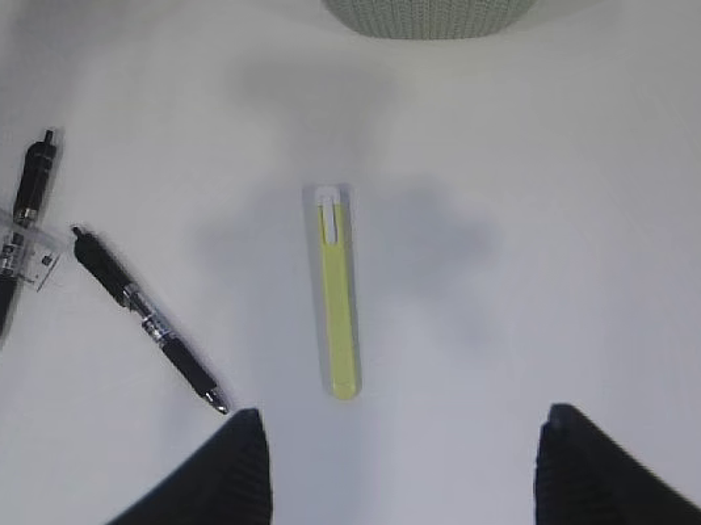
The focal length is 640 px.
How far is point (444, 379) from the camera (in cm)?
38.1
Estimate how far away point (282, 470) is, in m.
0.38
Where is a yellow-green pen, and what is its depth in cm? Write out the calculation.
Location: (336, 292)
Edge pixels: (329, 187), (346, 399)
Span in the image = sqrt((346 - 329)**2 + (399 - 187)**2) = 213 px
Physical span ~ 12.8 cm
Depth = focal length * physical span / span in the image = 640 * 12.8 / 213 = 38.5 cm
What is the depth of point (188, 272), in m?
0.40
